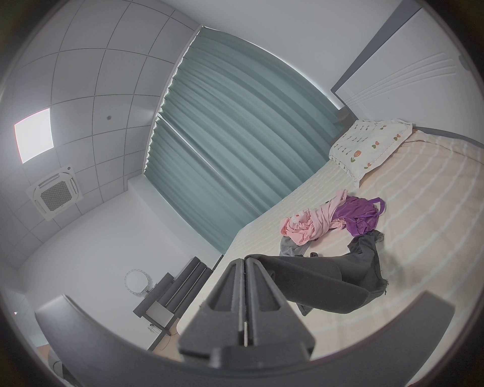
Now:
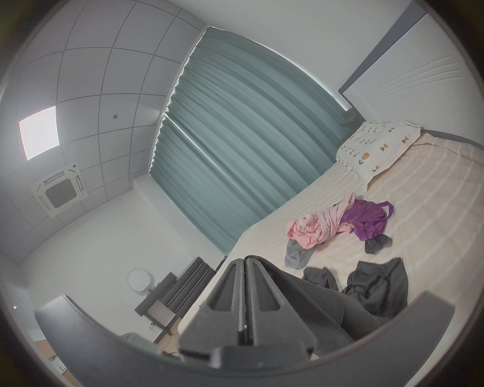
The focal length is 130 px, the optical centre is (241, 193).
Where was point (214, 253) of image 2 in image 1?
[210, 253]
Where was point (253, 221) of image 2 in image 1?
[249, 220]
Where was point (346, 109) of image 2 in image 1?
[339, 107]
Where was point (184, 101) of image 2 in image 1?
[178, 102]
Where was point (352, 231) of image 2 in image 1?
[344, 227]
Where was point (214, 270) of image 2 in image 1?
[211, 269]
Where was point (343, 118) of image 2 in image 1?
[335, 117]
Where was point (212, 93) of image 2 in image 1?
[206, 93]
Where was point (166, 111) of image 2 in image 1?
[160, 111]
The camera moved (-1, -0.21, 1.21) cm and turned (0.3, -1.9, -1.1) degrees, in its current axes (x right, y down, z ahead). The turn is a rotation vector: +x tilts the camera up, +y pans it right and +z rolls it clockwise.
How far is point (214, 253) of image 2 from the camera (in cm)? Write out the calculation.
Same point in image 1: (210, 253)
Lens distortion: small
Without the rotation = (210, 253) rotated by (-0.3, 1.9, 1.1) degrees = (213, 253)
Shift in x = 213 - 214 = -1 px, too small to triangulate
Estimated depth ≈ 279.4 cm
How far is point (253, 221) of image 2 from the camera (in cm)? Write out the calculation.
Same point in image 1: (249, 220)
Lens distortion: small
Without the rotation = (249, 220) rotated by (-0.3, 1.9, 1.1) degrees = (253, 221)
Shift in x = 253 - 253 = 0 px, too small to triangulate
Estimated depth ≈ 213.6 cm
